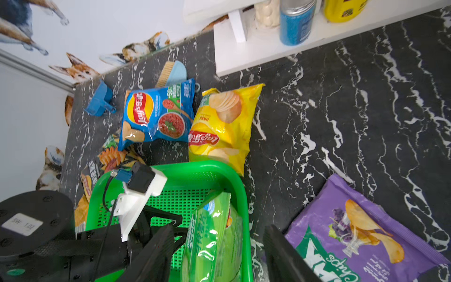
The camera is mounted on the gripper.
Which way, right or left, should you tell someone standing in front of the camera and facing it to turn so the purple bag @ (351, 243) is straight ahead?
left

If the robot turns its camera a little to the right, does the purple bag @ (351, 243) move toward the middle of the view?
yes

